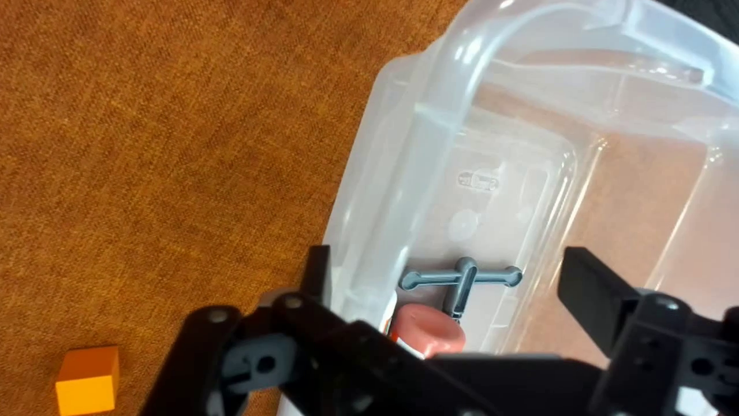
Operator: Please compare the pink-red cap at (x=429, y=331) and the orange block at (x=87, y=381) and say which is nearer to the camera.
Robot: orange block
Operator: Give me the range from the camera to the point at (x=639, y=116). Measure in cm. Just the number.
Robot: 27.6
Operator: From the camera's point of view, which is nearer: the point at (x=381, y=57) or the point at (x=630, y=257)?
Robot: point at (x=381, y=57)
Operator: how about the point at (x=712, y=168), is it farther than 12 cm from the camera
Write 1 for yes and 0 for no.
Robot: 1
